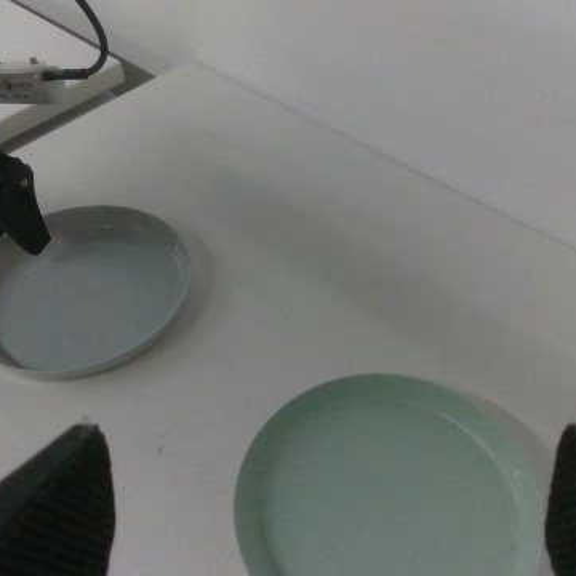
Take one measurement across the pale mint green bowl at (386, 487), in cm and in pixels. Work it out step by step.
Real size ≈ 19.4 cm
Edges: (240, 475), (535, 475)
Size in the image = 535 - 240 = 295 px
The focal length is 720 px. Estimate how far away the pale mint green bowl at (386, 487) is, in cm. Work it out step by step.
Distance from the camera = focal length · real size / size in the image = 720 · 19.4 / 295 = 47.3 cm
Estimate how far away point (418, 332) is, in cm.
57.2
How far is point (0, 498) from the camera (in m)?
0.090
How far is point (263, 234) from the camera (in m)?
0.652
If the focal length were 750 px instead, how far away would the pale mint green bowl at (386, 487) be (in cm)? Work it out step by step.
Distance from the camera = focal length · real size / size in the image = 750 · 19.4 / 295 = 49.3 cm
